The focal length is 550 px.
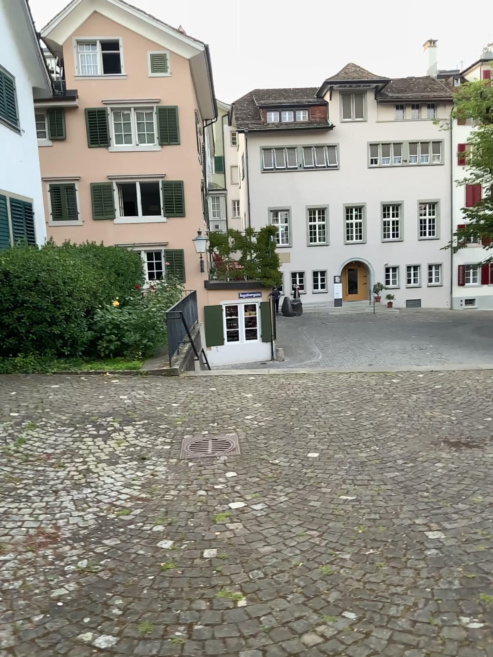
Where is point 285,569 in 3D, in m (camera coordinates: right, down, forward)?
(0.21, 1.33, 3.00)

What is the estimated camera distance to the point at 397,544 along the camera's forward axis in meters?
3.24

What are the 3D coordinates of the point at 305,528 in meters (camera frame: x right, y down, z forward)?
(0.37, 1.30, 3.51)

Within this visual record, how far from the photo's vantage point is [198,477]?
4527 mm

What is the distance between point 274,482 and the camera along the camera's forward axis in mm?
4379

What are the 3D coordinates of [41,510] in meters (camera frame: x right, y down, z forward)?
(-1.46, 1.30, 3.87)

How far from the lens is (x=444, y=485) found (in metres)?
4.14

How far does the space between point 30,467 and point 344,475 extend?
2652 mm

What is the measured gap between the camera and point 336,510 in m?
3.78

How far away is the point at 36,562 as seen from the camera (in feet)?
10.3

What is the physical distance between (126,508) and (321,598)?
172 cm

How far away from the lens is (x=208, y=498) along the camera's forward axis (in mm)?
4090

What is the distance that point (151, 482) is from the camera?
14.5ft

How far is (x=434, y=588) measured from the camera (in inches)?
109
